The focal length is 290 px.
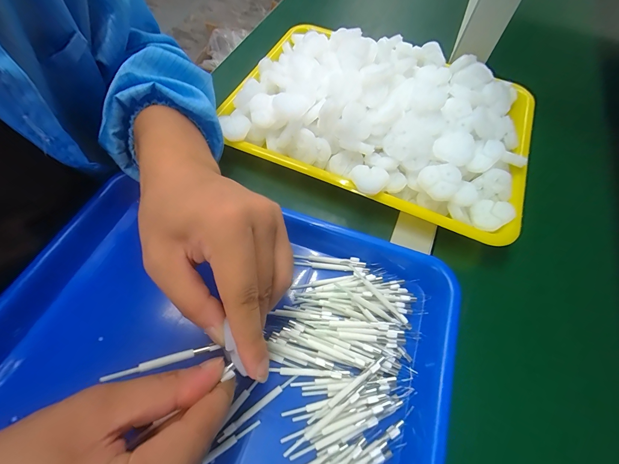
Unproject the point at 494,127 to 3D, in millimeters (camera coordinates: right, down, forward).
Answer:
(191, -109, 303)

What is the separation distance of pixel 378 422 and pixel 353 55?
35.0 centimetres

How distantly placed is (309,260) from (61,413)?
0.187m

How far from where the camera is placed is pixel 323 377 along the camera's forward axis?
0.221 meters

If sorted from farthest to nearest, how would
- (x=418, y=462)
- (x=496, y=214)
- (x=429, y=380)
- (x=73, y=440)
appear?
1. (x=496, y=214)
2. (x=429, y=380)
3. (x=418, y=462)
4. (x=73, y=440)

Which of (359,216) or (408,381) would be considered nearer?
(408,381)

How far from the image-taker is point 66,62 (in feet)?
0.714

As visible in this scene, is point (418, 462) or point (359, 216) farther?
point (359, 216)

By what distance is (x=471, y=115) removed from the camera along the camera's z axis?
11.85 inches

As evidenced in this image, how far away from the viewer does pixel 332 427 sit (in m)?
0.205

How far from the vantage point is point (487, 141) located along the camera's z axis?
0.296 m

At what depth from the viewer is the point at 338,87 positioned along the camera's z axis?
0.306 m

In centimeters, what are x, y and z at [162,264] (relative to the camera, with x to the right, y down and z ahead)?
(-8.8, 1.9, 17.5)

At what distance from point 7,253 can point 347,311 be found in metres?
0.274

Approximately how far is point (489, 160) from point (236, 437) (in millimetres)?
320

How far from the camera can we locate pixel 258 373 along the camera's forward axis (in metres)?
0.165

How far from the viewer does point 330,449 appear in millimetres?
201

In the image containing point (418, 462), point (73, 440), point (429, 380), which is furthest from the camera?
point (429, 380)

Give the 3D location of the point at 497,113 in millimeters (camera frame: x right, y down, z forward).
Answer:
(200, -127, 312)

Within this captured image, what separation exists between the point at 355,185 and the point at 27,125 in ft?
0.818

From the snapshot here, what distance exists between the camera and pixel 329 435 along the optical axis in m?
0.204

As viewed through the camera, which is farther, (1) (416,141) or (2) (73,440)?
(1) (416,141)

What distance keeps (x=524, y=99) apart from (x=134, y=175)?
0.453m
